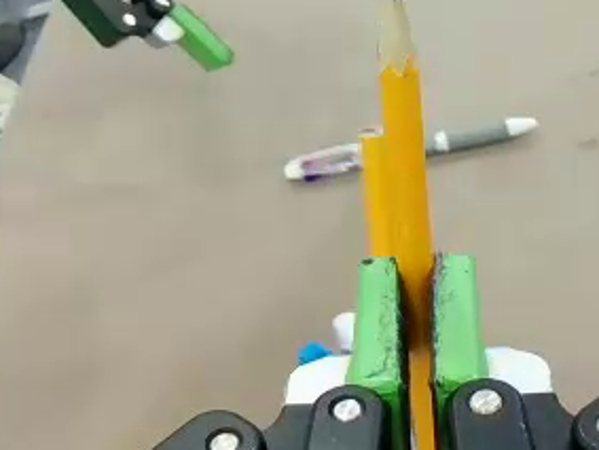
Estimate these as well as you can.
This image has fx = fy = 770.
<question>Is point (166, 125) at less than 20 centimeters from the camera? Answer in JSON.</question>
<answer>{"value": false}</answer>
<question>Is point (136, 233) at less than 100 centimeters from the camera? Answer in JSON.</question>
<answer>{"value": true}</answer>
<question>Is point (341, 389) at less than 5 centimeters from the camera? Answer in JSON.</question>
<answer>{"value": false}</answer>
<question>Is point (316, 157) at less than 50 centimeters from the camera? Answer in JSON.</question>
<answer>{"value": true}</answer>
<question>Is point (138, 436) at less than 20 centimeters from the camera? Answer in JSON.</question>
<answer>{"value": false}</answer>
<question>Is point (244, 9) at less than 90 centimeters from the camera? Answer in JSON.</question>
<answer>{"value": true}</answer>
